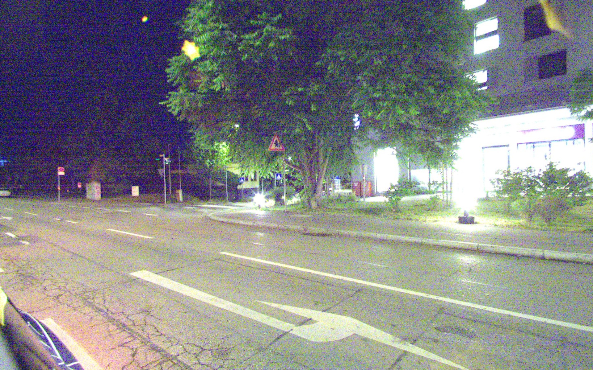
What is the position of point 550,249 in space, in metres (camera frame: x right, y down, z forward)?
(4.83, 1.20, 5.75)

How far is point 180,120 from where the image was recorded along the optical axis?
435 inches

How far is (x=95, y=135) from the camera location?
29542 millimetres

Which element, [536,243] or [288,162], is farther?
[288,162]

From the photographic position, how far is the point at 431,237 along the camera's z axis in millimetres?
7071

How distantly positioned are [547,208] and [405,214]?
393cm

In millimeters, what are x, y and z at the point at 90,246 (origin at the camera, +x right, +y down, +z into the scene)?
(-4809, 1459, 7372)

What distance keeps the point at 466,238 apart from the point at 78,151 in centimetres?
3144

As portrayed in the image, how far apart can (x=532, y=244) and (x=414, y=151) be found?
17.2 ft

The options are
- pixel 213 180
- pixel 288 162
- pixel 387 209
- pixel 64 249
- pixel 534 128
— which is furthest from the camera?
pixel 213 180

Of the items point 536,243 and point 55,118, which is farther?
point 55,118

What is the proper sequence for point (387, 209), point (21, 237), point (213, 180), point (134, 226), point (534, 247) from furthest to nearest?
point (213, 180)
point (387, 209)
point (134, 226)
point (21, 237)
point (534, 247)

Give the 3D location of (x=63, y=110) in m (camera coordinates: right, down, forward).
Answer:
(-28.31, -8.80, 38.13)

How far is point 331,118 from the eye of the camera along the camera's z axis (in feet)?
34.2

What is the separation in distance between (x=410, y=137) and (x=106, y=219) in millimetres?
13628

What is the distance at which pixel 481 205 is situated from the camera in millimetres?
12727

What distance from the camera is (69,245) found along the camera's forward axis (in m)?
7.54

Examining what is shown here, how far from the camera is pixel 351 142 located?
35.3 feet

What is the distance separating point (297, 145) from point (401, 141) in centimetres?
400

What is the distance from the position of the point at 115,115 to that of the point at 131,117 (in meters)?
3.65

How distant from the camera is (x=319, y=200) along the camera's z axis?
13.3 metres

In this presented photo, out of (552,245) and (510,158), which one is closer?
(552,245)

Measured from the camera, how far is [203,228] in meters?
10.3
